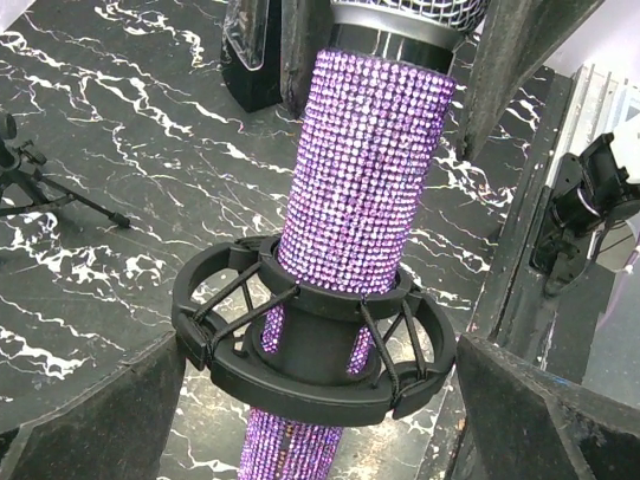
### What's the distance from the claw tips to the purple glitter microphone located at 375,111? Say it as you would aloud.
Seven centimetres

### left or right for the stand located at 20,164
Left

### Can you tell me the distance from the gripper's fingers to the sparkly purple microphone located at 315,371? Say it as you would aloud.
One centimetre

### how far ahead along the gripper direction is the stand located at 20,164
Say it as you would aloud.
Twenty-nine centimetres

